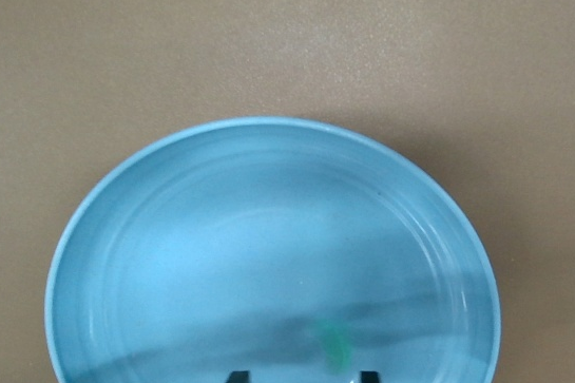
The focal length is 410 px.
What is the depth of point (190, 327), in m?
0.197
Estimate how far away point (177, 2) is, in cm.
16.1
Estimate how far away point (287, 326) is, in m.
0.198
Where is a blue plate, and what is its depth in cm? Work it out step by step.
Pixel: (280, 249)
Opposite edges: (45, 302), (497, 302)
Size in pixels = 497 − 45 = 452 px
True size ≈ 18.9 cm
Depth = focal length × true size ÷ size in pixels = 410 × 18.9 ÷ 452 = 17.1 cm
